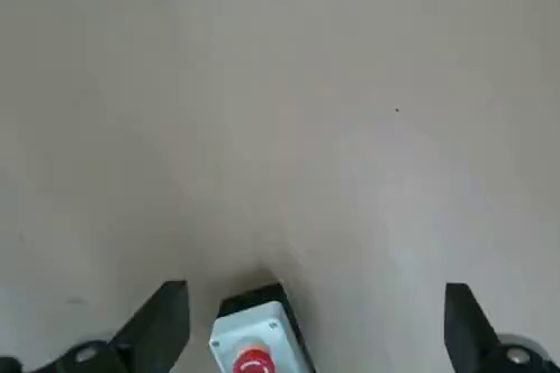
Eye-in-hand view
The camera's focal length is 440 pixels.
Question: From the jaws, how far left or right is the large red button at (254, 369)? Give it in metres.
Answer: 0.077 m to the left

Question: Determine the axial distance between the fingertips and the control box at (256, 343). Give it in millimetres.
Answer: 237 mm

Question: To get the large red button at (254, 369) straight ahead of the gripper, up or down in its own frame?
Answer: Down

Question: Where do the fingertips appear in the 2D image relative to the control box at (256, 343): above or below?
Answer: Above

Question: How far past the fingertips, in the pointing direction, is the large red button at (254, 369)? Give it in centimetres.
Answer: 22.5 cm

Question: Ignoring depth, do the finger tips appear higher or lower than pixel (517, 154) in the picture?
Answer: Lower

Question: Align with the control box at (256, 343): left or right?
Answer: Left

